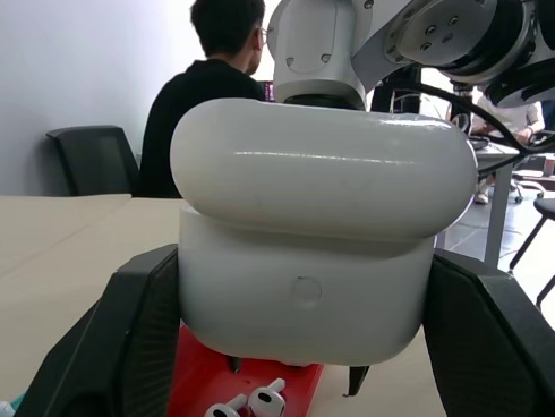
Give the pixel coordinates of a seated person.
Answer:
(203,77)

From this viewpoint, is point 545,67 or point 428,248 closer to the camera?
point 428,248

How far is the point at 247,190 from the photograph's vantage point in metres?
0.076

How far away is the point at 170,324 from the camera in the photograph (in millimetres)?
84

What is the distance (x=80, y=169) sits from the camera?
1.019m

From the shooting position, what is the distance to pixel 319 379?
0.873ft

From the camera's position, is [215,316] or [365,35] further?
[365,35]

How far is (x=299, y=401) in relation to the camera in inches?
9.59

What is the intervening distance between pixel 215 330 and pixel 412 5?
0.201m

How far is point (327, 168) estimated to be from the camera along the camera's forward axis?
76mm

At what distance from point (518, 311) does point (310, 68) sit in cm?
17.6

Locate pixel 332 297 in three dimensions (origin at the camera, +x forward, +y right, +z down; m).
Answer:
(0.084, 0.010, 0.017)

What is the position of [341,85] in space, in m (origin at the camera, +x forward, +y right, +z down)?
(0.227, 0.032, -0.061)

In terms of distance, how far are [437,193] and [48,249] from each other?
527 mm

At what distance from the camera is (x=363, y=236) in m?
0.080

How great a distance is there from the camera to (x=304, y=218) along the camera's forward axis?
77 millimetres

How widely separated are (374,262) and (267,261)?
2.0 centimetres
